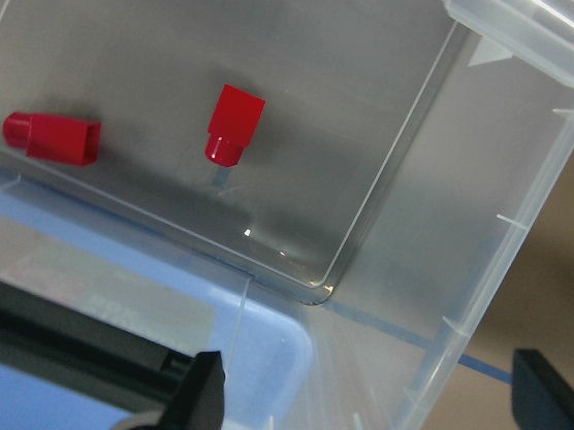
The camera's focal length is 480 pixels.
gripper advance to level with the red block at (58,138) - 17.8 centimeters
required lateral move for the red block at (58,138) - left
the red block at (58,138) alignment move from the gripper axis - left by 20.3 centimeters; up by 7.1 centimeters
